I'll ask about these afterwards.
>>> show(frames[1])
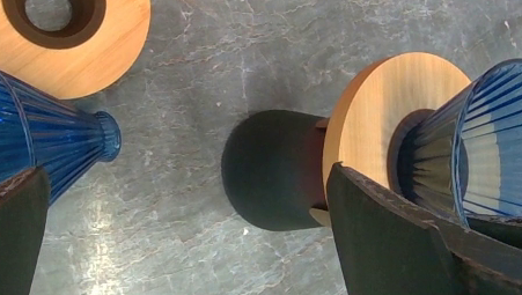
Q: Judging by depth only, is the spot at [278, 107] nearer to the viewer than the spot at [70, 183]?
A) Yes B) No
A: B
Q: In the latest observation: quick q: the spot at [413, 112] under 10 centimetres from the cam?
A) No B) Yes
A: A
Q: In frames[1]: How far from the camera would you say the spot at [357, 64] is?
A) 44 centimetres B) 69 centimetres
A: A
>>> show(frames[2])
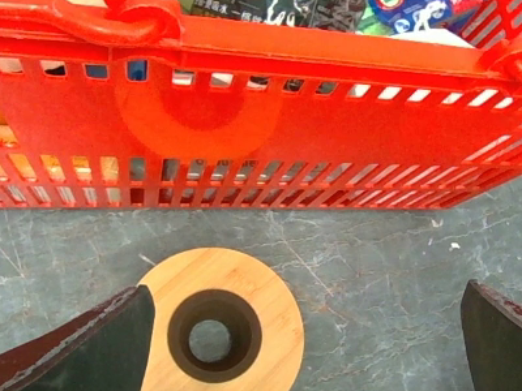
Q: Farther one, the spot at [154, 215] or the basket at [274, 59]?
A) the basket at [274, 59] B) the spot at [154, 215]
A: B
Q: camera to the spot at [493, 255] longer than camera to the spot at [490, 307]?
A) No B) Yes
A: B
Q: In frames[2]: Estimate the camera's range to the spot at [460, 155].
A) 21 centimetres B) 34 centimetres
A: B
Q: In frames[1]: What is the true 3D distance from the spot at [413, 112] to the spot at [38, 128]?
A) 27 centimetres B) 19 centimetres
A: B
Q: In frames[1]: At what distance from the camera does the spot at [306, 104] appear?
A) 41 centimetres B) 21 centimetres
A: A
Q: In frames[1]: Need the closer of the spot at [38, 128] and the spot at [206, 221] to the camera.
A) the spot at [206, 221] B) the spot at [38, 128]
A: B
